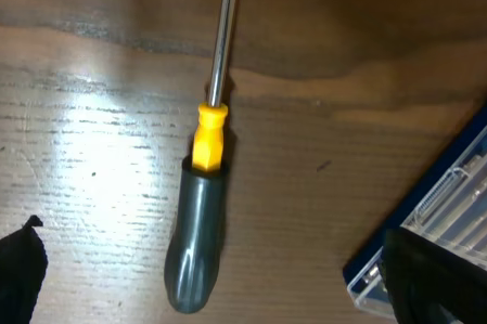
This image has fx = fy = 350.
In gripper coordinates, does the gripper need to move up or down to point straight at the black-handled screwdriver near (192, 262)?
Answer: down
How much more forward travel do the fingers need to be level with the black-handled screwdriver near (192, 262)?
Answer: 3.6 centimeters
